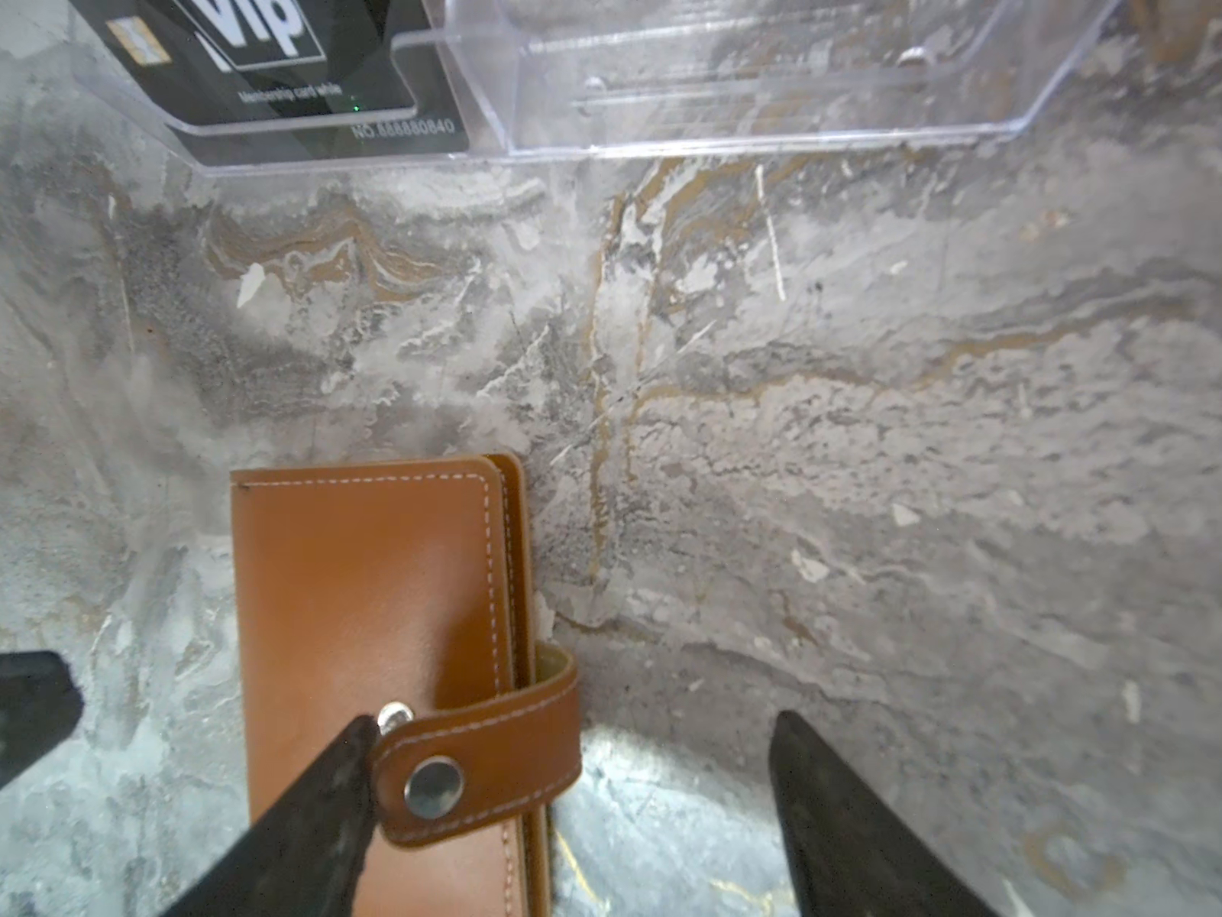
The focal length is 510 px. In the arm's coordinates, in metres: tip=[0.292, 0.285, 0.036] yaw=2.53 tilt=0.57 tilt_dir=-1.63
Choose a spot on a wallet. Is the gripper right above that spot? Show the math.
Wallet: at (381, 555)
Where the gripper would land: (573, 733)
Error right in the image ≈ -0.043 m
Error up in the image ≈ 0.030 m
Image right, in the arm's axes = (cos(yaw), sin(yaw)) = (cos(2.53), sin(2.53)) = (-0.819, 0.574)
Image up, in the arm's axes = (-sin(yaw), cos(yaw)) = (-0.574, -0.819)
Move = error right × image right + error up × image up = -0.043 × (-0.819, 0.574) + 0.030 × (-0.574, -0.819) = (0.018, -0.049) m
Target = tip + move = (0.292, 0.285) + (0.018, -0.049) = (0.310, 0.236) m
Length of the move = √(0.018² + (-0.049)²) = 0.052 m
Lined up (within 0.02 m)? 0.052 ≥ 0.02, so no
